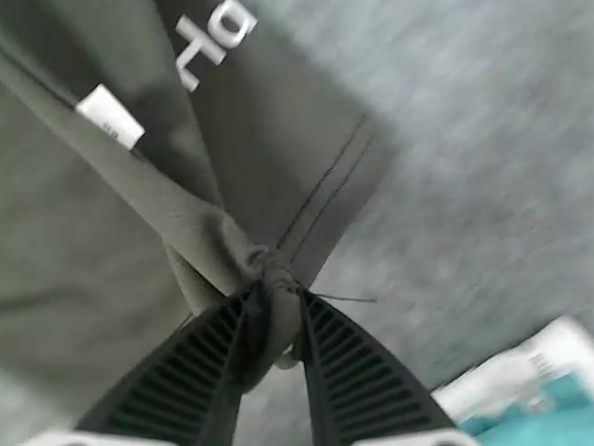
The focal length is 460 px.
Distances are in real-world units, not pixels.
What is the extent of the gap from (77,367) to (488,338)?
185 millimetres

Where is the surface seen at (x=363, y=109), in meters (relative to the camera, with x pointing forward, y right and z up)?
(0.192, 0.028, 0.047)

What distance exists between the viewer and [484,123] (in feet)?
0.652

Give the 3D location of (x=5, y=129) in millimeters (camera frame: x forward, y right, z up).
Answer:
(171, -105, 34)

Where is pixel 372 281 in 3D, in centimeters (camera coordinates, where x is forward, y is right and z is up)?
(21.0, 3.4, -2.7)

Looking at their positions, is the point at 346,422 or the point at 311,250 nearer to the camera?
the point at 346,422

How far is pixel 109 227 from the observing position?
7.24 inches

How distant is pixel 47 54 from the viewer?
0.500 ft

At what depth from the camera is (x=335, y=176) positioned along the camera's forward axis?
197mm

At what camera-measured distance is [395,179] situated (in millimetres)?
200

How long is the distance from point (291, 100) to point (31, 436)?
0.624ft

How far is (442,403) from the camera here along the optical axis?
223 millimetres

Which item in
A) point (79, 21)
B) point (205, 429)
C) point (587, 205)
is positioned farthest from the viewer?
point (587, 205)

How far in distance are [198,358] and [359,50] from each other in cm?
14.0

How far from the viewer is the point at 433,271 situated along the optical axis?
0.696 feet

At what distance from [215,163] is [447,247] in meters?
0.110

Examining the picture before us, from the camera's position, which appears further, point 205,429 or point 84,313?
point 84,313

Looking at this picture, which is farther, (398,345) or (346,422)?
(398,345)

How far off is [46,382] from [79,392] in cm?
1.4

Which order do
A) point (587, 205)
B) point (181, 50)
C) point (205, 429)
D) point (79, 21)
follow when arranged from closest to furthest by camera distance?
point (205, 429) → point (79, 21) → point (181, 50) → point (587, 205)

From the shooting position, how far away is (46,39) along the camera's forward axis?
153 millimetres

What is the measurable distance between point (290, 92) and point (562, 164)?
127mm

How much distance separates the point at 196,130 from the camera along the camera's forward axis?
0.569ft
